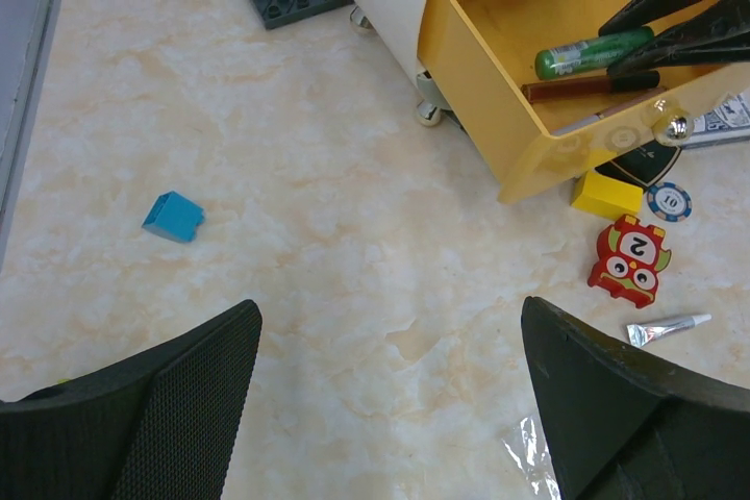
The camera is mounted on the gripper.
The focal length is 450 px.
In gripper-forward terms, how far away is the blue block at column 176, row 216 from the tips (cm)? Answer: 17
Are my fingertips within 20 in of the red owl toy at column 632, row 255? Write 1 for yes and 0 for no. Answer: 1
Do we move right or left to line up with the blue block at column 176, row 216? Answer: left
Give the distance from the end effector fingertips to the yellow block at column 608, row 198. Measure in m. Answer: 0.30
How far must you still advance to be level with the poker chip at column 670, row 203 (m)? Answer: 0.21
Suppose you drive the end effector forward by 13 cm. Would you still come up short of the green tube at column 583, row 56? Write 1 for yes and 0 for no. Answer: 1
